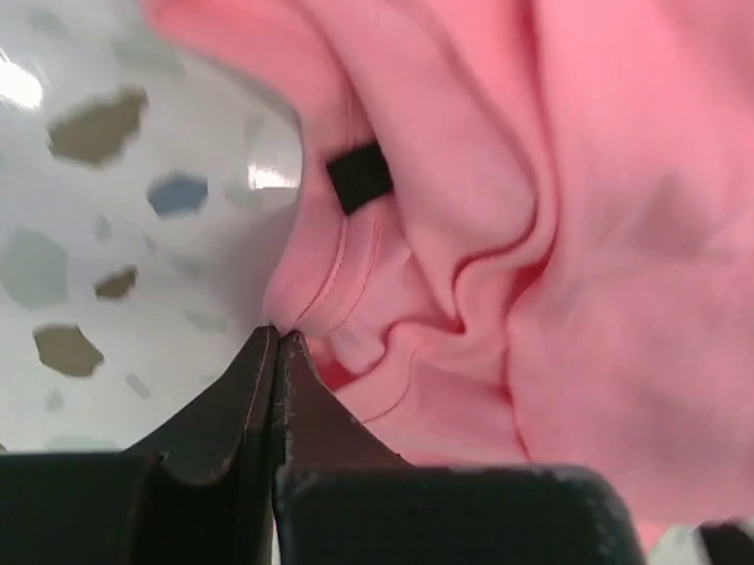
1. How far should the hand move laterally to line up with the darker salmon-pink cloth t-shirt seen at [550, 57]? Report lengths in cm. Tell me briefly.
Best guess: 7.0 cm right.
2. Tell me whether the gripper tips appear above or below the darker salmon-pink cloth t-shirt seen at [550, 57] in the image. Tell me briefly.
In the image, the gripper tips are below the darker salmon-pink cloth t-shirt seen at [550, 57].
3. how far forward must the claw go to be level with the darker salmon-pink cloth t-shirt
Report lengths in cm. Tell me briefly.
5.2 cm.
